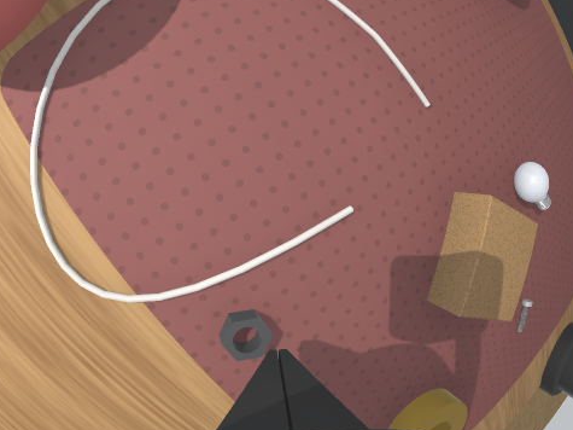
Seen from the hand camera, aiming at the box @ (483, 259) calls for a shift up.
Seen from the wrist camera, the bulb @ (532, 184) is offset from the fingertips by 7 in right.
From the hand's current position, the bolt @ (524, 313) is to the right.
